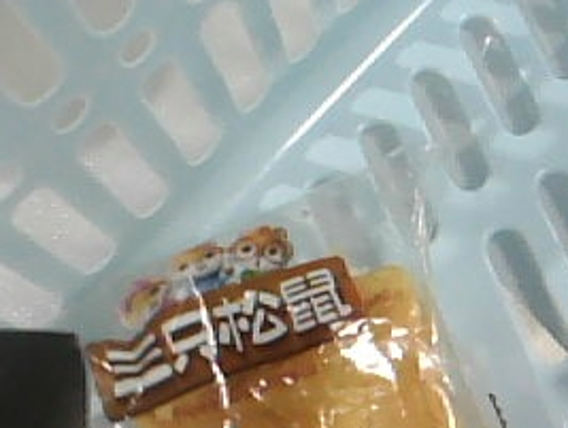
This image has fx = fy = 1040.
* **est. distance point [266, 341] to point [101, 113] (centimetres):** 6.1
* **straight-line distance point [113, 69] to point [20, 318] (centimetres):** 7.8
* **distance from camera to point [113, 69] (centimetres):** 21.7
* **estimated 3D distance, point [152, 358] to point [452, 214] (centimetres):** 10.3
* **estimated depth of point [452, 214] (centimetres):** 28.8
